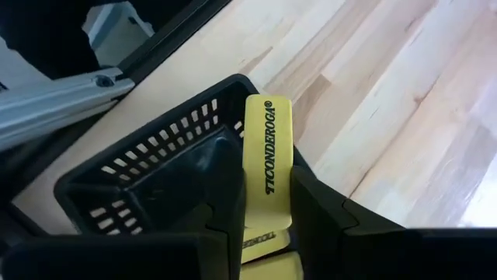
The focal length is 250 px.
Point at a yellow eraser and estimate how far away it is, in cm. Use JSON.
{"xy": [268, 136], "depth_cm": 10.7}
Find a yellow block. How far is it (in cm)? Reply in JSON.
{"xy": [280, 267], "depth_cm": 17.4}
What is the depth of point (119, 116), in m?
0.18
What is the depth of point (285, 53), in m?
0.21
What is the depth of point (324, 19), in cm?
22.7
